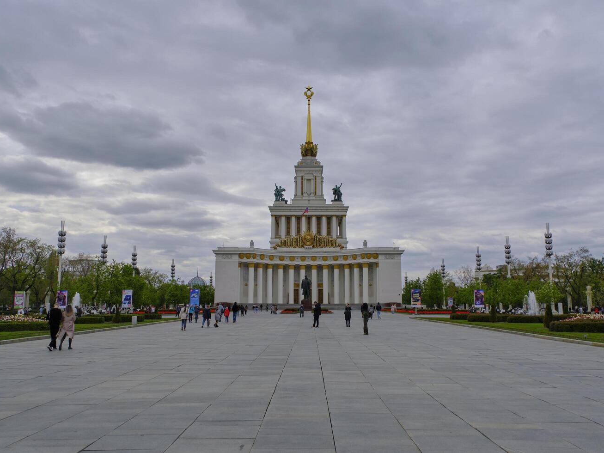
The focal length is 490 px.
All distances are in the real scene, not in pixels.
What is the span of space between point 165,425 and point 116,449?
1.14 metres

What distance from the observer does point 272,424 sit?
279 inches

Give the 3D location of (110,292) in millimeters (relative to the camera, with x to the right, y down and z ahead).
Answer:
(-19159, 6650, 49756)

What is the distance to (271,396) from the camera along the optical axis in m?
9.20

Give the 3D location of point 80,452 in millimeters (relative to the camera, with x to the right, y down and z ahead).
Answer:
(-2619, 2667, 5872)

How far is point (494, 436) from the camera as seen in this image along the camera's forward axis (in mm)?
6568

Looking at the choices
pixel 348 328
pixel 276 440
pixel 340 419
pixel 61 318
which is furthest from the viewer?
pixel 348 328

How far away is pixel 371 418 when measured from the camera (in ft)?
24.6

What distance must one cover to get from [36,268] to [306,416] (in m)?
79.2

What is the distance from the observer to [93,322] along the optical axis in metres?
39.7

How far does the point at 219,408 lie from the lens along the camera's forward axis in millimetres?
8153

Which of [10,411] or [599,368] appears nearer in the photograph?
[10,411]

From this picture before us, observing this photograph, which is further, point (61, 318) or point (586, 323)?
point (586, 323)

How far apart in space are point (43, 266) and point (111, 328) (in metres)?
49.9

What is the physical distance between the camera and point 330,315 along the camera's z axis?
6425 centimetres

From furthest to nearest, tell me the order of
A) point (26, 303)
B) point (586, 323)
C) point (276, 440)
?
point (26, 303)
point (586, 323)
point (276, 440)

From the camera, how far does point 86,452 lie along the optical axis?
19.3ft

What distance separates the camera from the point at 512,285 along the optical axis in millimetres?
58427

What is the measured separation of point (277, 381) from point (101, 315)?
124 ft

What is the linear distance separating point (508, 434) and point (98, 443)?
211 inches

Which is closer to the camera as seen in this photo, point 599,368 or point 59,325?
point 599,368

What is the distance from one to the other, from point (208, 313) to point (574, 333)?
76.1ft

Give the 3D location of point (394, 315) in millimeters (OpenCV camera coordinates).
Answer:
(12016, 11561, 63778)
